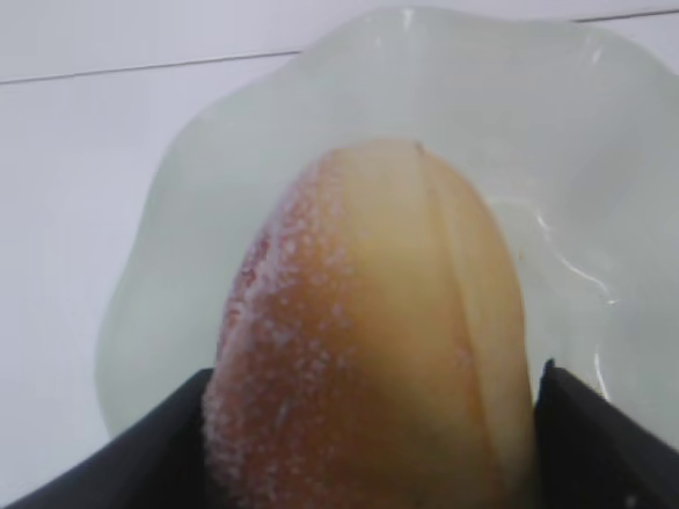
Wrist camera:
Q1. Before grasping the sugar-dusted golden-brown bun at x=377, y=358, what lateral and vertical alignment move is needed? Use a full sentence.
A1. Getting the TCP in line with the sugar-dusted golden-brown bun at x=377, y=358 takes 0.001m to the left and 0.027m up.

